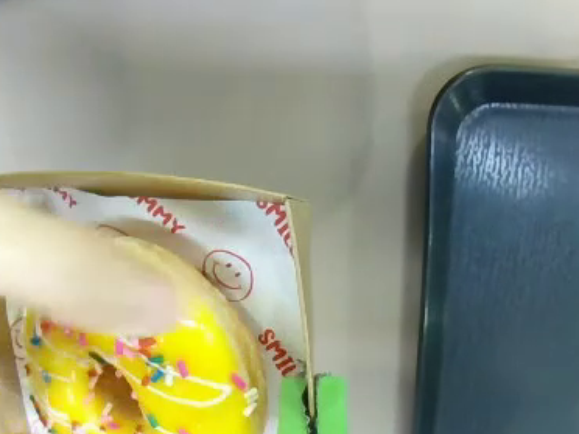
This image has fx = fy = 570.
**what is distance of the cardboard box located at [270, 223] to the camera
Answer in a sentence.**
The cardboard box located at [270, 223] sits about 14.0 centimeters away.

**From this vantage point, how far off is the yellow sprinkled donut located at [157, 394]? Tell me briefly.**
Roughly 14.4 centimeters from the viewpoint.

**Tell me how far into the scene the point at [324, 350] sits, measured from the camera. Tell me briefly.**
32.0 centimeters or so.

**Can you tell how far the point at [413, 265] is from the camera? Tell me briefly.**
Estimated at 30.2 centimeters.

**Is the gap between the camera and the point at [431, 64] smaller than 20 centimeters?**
Nope.

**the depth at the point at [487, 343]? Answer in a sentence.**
It's about 31.0 centimeters away.

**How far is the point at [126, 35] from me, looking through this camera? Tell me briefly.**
Roughly 28.2 centimeters from the viewpoint.

